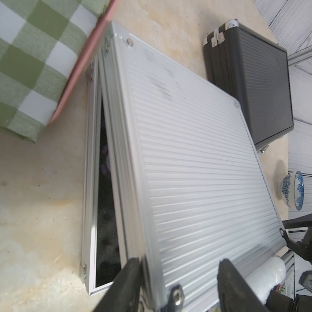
Quick one: fingertip distance to the silver lid at 189,161? Say it as you would aloud.
seven centimetres
